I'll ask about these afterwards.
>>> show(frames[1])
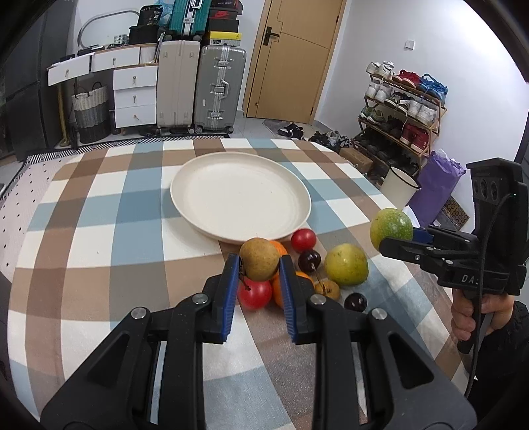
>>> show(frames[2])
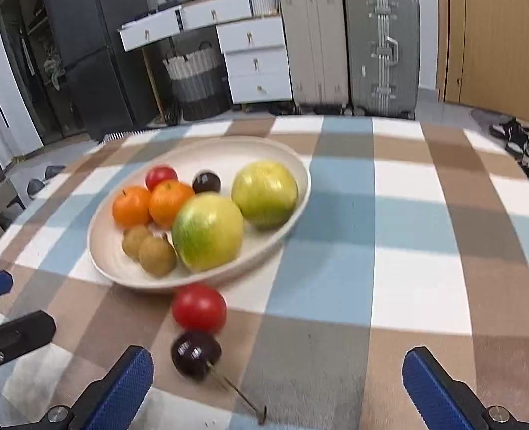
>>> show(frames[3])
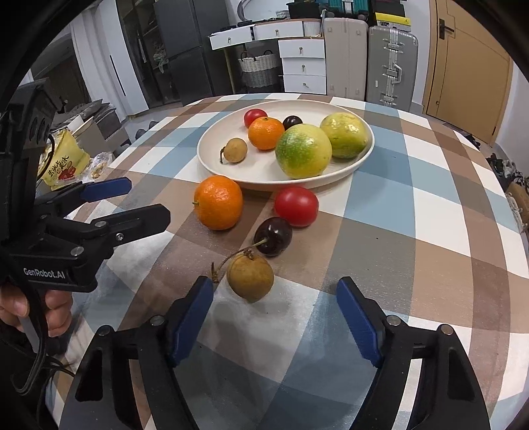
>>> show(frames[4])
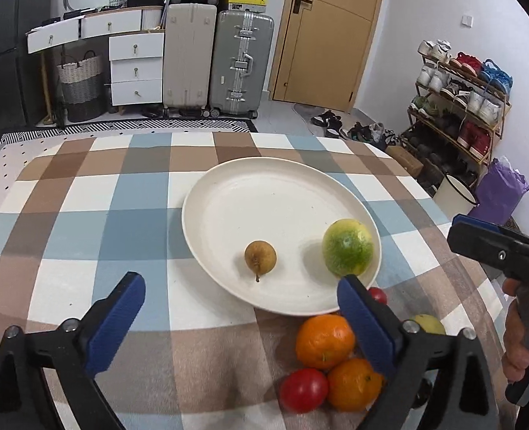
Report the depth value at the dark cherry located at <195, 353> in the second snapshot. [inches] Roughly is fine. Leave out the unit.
6
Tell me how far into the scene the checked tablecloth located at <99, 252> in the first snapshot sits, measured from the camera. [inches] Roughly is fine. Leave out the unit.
7
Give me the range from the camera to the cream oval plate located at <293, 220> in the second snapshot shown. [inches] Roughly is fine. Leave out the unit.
8
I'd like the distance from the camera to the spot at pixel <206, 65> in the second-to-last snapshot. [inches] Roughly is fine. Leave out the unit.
55
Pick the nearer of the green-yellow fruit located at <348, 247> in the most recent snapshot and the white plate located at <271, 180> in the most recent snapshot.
green-yellow fruit
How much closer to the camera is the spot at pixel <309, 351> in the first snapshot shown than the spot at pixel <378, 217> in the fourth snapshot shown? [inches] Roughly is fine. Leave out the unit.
6
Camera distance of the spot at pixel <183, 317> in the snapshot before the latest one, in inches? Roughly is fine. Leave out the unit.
3
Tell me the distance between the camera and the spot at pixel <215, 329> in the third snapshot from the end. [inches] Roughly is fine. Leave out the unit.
6
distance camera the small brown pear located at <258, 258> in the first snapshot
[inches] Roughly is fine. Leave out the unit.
5
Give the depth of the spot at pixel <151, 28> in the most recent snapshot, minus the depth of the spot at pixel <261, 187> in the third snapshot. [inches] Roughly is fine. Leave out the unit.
33
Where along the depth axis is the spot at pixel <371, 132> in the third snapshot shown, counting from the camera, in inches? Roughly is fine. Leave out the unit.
7
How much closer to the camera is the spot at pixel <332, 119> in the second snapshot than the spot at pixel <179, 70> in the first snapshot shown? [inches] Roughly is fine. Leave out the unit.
31
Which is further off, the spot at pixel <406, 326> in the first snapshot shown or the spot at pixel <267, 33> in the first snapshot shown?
spot at pixel <267, 33> in the first snapshot shown
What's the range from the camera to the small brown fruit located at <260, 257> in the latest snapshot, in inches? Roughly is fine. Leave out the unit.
7
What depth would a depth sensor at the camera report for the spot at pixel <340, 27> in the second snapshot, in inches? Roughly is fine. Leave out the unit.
50
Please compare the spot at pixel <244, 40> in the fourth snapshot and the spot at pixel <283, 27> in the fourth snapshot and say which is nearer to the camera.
spot at pixel <244, 40> in the fourth snapshot
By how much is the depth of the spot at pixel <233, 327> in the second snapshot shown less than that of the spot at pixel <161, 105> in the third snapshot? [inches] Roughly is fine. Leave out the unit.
77
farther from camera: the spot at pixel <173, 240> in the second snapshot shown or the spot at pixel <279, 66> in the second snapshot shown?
spot at pixel <279, 66> in the second snapshot shown
